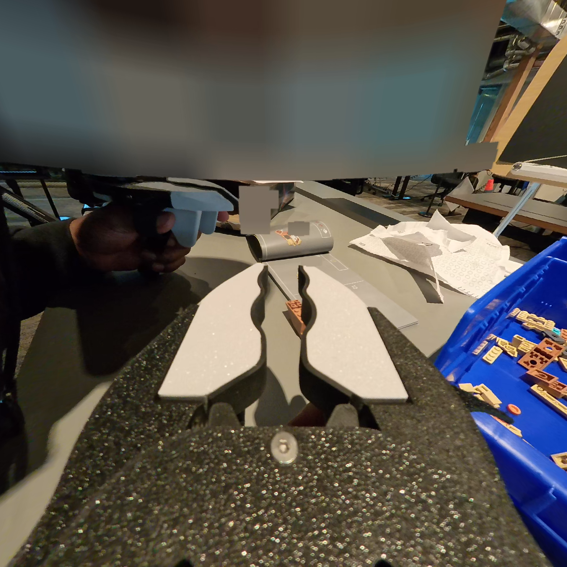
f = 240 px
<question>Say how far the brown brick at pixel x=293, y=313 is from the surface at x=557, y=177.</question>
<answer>~48.4 cm</answer>
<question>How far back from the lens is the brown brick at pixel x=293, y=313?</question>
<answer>~24.8 cm</answer>
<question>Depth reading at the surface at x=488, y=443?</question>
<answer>~12.7 cm</answer>
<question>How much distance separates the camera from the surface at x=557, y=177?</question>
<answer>~37.6 cm</answer>
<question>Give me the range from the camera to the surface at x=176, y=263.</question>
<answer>~29.3 cm</answer>
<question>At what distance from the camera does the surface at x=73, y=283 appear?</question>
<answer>~27.5 cm</answer>
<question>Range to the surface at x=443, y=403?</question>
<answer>~6.2 cm</answer>
